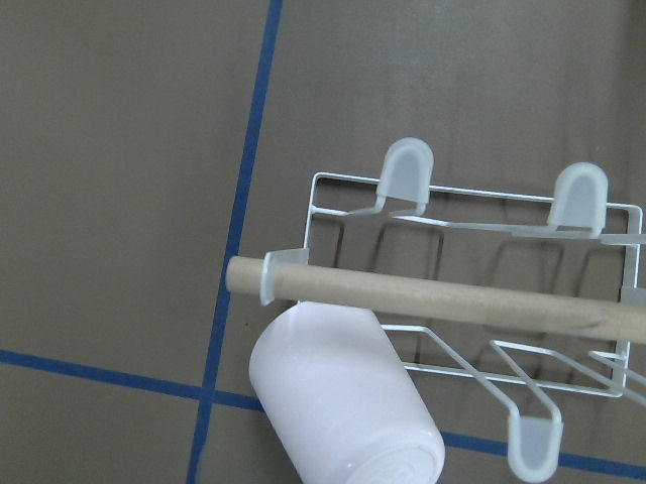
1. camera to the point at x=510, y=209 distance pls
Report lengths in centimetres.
33.6
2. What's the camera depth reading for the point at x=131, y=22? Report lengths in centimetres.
35.7
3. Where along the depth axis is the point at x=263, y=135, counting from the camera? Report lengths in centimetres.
34.9
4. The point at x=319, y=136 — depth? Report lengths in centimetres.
34.6
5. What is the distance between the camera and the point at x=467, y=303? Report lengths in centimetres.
16.8
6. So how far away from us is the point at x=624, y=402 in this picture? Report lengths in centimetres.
32.9
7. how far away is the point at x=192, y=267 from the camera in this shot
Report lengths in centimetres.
34.9
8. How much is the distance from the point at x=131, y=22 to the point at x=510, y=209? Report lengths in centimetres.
31.7
